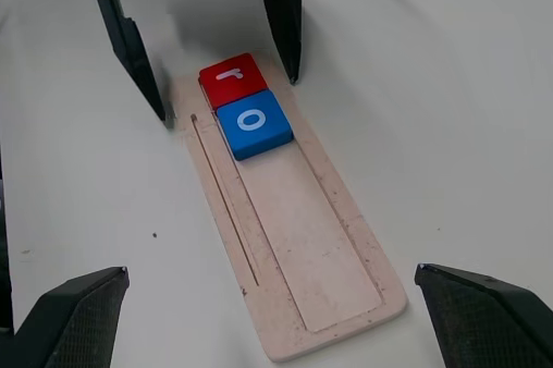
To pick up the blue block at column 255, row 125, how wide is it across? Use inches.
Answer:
It measures about 1.2 in.
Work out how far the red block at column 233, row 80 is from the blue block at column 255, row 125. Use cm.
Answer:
My estimate is 3.7 cm.
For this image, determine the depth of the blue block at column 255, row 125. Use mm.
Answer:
Maybe 214 mm.
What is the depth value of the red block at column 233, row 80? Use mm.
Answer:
The camera is 233 mm from the red block at column 233, row 80.
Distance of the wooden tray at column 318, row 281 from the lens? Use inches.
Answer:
The camera is 6.9 in from the wooden tray at column 318, row 281.
